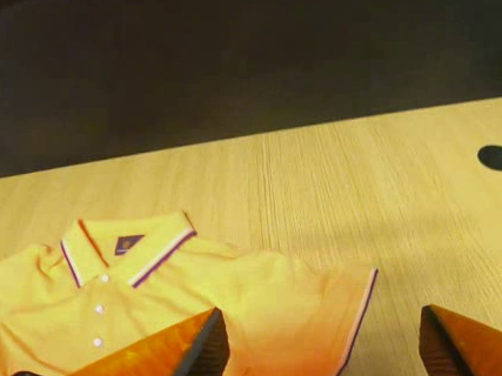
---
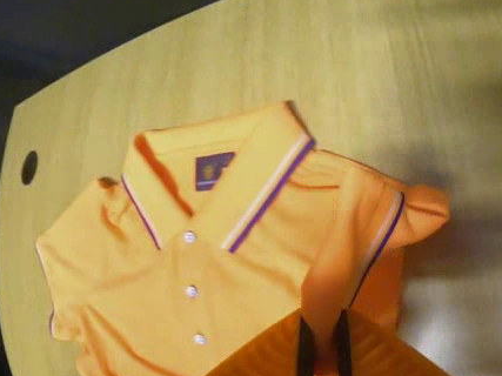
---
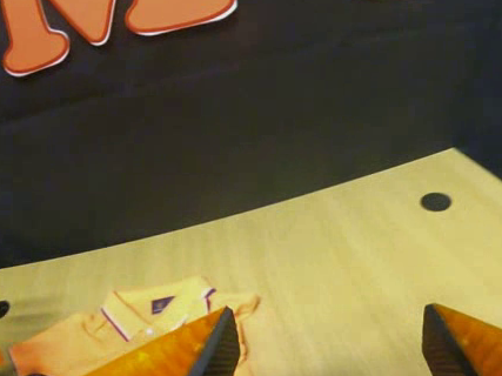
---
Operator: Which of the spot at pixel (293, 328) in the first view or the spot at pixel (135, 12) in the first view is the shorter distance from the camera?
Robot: spot at pixel (293, 328) in the first view
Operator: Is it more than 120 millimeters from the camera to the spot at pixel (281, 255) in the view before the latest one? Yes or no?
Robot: yes
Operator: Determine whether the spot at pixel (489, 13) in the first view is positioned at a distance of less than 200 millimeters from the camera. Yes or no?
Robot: no
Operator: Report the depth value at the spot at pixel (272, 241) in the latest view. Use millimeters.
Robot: 616
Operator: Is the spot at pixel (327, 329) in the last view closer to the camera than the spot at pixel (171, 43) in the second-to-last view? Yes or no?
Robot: no
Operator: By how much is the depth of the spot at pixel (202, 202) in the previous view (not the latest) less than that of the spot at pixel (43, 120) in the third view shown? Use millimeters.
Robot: 246
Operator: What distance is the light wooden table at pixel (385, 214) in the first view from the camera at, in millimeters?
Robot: 392
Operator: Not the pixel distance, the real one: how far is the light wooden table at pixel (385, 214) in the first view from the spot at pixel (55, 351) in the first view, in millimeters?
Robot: 400
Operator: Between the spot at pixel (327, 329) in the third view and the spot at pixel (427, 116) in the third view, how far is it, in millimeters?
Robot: 478
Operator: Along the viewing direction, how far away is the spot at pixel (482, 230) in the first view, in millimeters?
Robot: 338
